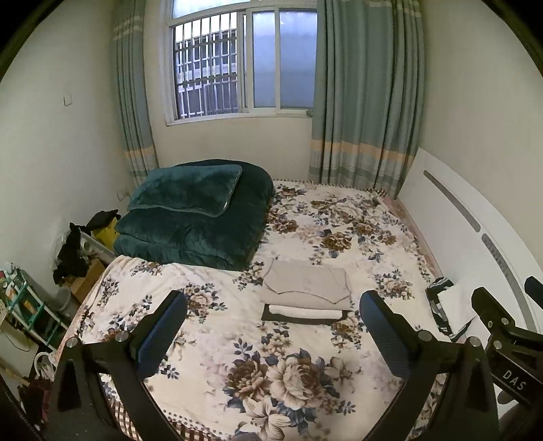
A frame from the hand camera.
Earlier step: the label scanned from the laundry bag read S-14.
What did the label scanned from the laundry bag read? The laundry bag's label read S-14.
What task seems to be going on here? Folding clothes on a bed
What's the z-distance of the flowered bed cover at pixel x=305, y=356 from the camera (m)? I'd estimate 0.66 m.
Estimate the distance from the camera to the surface at x=108, y=309. Give it in m. The camera is 0.73 m from the surface at x=108, y=309.
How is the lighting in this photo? The room is brightly lit, with pale walls and clear detail.
From where the camera sits, does the surface at x=309, y=189 lie nearer than the surface at x=219, y=269? No
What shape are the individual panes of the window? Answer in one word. Rectangular
Work out how far the surface at x=199, y=97 is from the camera's viewpoint. Give it in m. The depth is 1.74 m.
